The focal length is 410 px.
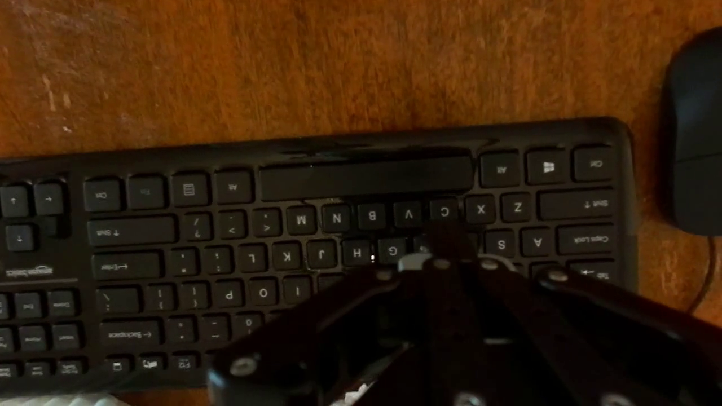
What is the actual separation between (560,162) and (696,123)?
0.215 ft

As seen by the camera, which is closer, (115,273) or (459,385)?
(459,385)

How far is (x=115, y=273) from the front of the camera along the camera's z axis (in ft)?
0.74

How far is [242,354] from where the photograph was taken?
8.9cm

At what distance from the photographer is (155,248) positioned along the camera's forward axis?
0.23m

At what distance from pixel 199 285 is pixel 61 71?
14.1cm

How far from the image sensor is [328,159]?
0.717ft

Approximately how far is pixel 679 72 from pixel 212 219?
254 mm

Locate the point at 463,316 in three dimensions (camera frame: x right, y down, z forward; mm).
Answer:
(23, 26, 96)

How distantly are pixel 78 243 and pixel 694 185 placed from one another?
12.75 inches

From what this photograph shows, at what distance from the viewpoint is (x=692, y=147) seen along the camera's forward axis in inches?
8.01

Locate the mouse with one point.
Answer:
[699,135]

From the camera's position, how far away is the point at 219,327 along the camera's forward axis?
0.744 ft

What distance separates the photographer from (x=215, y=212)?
0.22 m

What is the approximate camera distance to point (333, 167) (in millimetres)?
216

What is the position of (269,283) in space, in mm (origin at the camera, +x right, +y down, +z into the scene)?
(-50, 43, 223)
